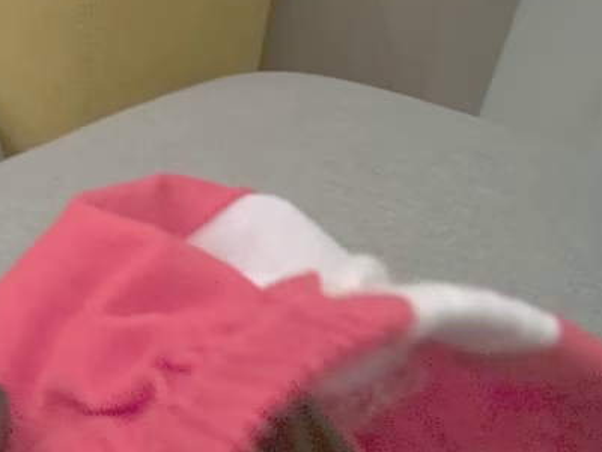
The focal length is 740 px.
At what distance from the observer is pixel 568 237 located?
1.403ft

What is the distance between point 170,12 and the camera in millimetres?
683

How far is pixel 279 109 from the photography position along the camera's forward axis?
1.754ft

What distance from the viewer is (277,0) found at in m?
0.84

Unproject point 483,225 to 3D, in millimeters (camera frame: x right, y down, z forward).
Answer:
(93, 1, 421)

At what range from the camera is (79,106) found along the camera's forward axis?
636mm

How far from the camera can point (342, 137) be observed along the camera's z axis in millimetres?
499

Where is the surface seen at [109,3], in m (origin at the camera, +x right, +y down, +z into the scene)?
(-0.157, -0.182, 0.613)

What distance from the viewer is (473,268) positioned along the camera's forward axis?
1.220 feet

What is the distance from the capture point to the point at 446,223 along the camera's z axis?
41.4 centimetres

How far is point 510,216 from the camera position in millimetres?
439
